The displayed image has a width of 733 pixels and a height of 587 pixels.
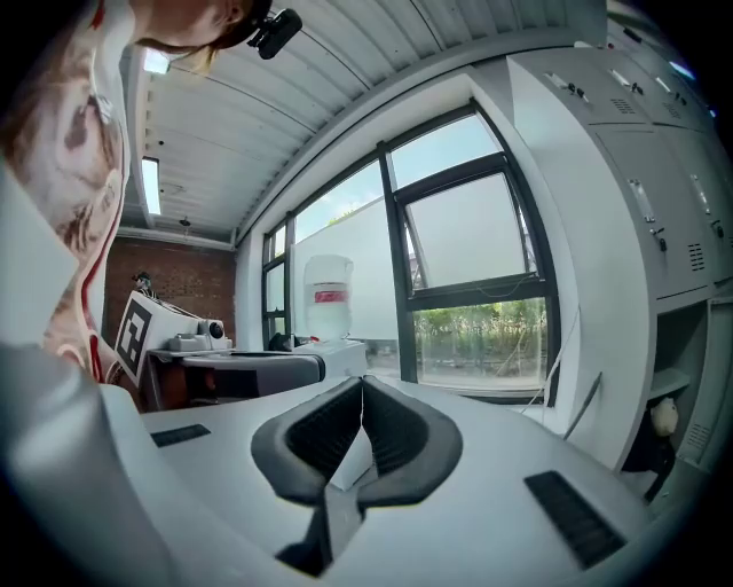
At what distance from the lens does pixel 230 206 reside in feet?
7.876

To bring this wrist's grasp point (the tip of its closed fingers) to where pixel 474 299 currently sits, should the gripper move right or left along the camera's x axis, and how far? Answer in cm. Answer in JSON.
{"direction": "right", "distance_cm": 67.4}

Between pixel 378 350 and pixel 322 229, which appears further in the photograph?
pixel 322 229

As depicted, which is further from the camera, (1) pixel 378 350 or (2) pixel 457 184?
(1) pixel 378 350

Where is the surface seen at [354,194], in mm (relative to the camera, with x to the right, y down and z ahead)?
(-101, -1008, 1710)

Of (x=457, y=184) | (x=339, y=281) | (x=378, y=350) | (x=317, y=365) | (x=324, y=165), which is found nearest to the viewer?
(x=317, y=365)

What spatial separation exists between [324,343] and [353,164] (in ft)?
6.213

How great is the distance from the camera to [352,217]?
1.700 metres

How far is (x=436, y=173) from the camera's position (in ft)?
3.649

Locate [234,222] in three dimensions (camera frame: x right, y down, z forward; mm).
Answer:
(-2640, -1333, 2899)

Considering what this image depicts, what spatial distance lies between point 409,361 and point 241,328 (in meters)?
3.193

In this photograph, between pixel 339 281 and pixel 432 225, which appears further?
pixel 432 225

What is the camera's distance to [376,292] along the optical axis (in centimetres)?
145.8

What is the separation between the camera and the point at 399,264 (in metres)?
1.226

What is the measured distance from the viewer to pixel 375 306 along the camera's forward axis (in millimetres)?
1457

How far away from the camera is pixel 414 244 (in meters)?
1.337

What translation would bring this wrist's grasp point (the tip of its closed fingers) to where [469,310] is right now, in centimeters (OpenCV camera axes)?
(70.1, 9.0, 92.4)

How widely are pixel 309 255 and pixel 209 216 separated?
2390 millimetres

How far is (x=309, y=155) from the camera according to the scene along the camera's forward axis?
160.6 cm

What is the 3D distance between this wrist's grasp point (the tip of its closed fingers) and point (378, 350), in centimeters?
140.8

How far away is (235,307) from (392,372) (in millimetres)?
3542

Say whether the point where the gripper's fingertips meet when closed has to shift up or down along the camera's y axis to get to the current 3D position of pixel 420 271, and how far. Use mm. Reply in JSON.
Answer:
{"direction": "up", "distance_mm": 188}

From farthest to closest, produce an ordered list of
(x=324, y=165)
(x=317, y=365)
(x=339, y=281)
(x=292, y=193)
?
(x=292, y=193) → (x=324, y=165) → (x=339, y=281) → (x=317, y=365)

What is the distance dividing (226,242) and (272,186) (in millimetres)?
1950

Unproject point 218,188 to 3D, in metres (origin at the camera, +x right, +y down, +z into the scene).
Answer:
(-2.172, -1.489, 1.890)

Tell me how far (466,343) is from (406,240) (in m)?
0.859

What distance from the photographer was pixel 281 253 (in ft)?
8.464
